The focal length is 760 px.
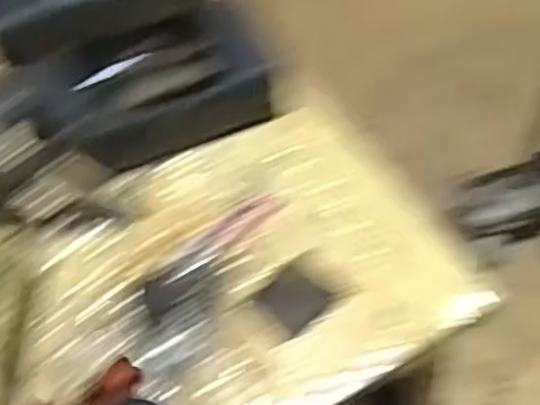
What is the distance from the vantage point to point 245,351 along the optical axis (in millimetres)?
547

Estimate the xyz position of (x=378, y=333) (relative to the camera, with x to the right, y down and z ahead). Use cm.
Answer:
(7.8, 9.4, 54.7)

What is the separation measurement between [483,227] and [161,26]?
2.012 feet

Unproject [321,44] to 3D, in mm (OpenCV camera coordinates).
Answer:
(102, -315, 1522)

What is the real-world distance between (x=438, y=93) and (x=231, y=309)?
0.987 metres

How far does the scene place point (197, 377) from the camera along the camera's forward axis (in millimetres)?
534

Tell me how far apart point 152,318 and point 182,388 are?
0.212 ft

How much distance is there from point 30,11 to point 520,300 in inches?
29.53

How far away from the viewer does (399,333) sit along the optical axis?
0.546 meters

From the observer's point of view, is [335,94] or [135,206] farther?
[335,94]

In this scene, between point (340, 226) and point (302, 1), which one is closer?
point (340, 226)

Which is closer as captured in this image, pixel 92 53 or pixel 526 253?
pixel 92 53

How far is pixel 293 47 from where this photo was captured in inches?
59.82

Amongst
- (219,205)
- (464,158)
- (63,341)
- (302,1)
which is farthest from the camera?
(302,1)

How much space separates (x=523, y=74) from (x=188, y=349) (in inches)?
40.92

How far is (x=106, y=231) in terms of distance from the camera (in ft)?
2.031

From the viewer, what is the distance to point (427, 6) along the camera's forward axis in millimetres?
1487

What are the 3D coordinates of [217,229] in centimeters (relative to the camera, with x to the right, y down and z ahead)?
(-4.2, 2.2, 60.9)

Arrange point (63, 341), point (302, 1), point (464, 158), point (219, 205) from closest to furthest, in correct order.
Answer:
point (63, 341), point (219, 205), point (464, 158), point (302, 1)

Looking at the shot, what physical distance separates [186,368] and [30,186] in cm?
20.5

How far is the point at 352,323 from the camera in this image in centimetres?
55.2

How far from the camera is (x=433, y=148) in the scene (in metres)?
1.371

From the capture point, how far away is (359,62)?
1.508m
